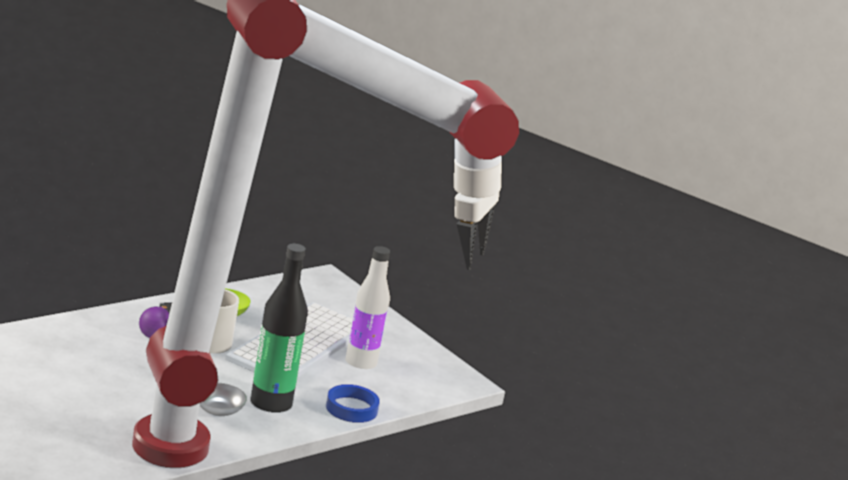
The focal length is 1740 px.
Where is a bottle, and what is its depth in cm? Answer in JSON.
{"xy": [281, 339], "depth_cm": 296.0}
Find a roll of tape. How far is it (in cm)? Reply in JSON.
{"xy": [352, 412], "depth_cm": 302.8}
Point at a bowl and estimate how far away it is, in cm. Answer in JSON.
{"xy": [225, 400], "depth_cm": 301.8}
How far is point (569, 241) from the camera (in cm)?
555.5
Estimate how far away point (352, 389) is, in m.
3.11
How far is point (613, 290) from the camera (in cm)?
527.4
